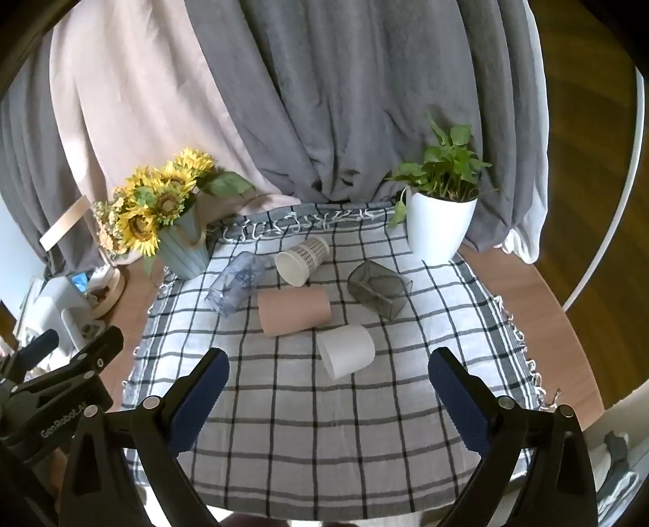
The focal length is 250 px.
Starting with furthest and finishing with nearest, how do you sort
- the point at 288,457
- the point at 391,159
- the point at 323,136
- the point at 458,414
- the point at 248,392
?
1. the point at 391,159
2. the point at 323,136
3. the point at 248,392
4. the point at 288,457
5. the point at 458,414

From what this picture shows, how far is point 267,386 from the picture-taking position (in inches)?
13.38

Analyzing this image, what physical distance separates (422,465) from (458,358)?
0.563 feet

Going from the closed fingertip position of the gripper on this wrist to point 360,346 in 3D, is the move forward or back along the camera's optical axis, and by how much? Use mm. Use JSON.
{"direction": "forward", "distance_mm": 186}

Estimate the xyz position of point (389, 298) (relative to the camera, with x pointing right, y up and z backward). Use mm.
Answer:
(95, -32, -381)

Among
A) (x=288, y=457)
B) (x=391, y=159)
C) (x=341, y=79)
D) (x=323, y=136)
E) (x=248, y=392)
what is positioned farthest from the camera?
(x=391, y=159)

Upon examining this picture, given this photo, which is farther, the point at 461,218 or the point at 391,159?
the point at 391,159

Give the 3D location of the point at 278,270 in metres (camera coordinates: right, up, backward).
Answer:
(-0.103, 0.017, -0.514)

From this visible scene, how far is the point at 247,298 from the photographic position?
467mm

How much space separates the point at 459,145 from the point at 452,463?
1.656 ft

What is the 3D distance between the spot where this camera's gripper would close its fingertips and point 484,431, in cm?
8.9

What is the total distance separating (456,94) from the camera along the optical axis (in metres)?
0.325

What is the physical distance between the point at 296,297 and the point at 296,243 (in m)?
0.226

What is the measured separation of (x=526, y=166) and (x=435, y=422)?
1.599ft

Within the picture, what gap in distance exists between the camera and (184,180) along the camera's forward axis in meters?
0.386

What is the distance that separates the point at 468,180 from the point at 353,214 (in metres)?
0.308

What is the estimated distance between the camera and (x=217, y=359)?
0.094 metres

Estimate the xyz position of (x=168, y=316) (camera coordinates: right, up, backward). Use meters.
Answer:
(-0.338, -0.082, -0.449)

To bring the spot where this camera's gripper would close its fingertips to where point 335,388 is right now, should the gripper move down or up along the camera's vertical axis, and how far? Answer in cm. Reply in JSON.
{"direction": "down", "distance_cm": 11.9}

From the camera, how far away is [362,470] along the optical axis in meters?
0.243

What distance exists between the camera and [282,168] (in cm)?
58.1

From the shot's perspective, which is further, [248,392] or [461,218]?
[461,218]

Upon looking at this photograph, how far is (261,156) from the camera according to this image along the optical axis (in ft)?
1.823

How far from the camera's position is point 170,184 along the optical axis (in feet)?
1.167

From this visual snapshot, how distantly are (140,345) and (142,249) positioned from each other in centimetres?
20.3

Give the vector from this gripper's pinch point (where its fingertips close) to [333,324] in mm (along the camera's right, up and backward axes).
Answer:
(8, -39, -280)
